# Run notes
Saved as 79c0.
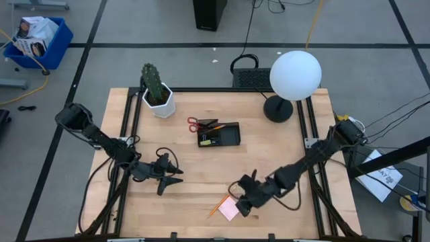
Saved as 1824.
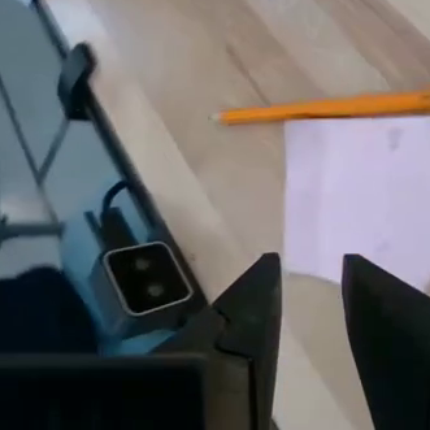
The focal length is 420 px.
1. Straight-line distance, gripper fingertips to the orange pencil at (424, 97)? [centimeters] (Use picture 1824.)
9.5 cm
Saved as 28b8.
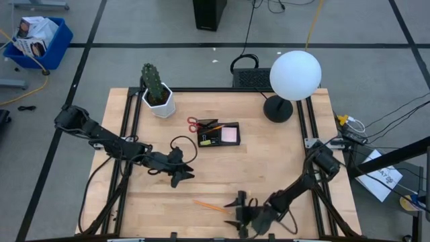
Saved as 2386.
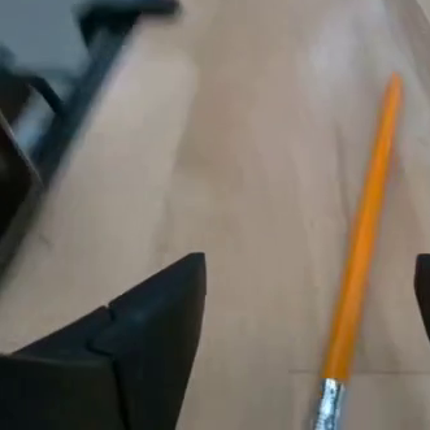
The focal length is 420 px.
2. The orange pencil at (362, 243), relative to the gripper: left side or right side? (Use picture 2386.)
Right
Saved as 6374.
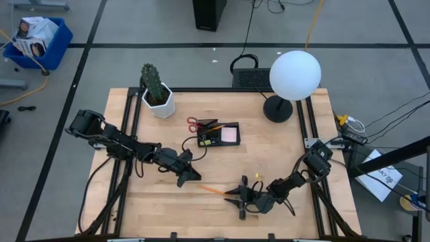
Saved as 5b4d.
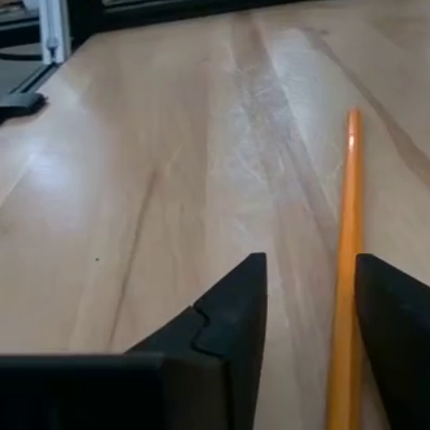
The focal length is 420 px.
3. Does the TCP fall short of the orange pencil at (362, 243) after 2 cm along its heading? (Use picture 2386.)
Yep
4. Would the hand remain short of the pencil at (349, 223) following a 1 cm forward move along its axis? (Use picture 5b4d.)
Yep
